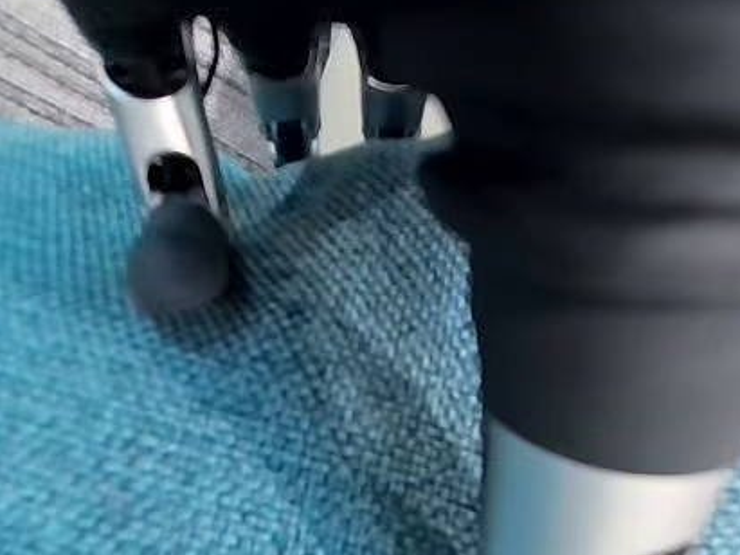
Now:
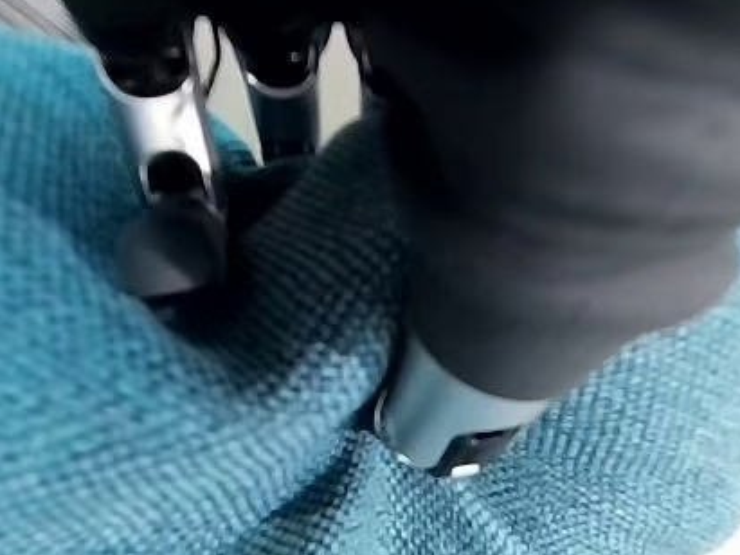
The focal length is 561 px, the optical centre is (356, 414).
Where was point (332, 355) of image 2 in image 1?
moved
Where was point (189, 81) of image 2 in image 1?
on the gripper
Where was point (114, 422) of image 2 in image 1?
moved
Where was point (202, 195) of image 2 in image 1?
on the gripper
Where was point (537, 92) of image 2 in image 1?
on the gripper
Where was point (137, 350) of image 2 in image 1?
moved
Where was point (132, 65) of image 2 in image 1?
on the gripper
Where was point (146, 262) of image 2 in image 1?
moved
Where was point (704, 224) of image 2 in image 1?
on the gripper
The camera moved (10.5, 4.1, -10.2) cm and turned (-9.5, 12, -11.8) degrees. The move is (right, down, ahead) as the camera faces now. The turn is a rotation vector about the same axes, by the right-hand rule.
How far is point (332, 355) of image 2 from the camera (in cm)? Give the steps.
Match in image 1: it moved, so can't triangulate
Depth ≈ 9.4 cm
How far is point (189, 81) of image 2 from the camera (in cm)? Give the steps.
Match in image 1: it moves with the camera, so can't triangulate
Depth ≈ 9.5 cm
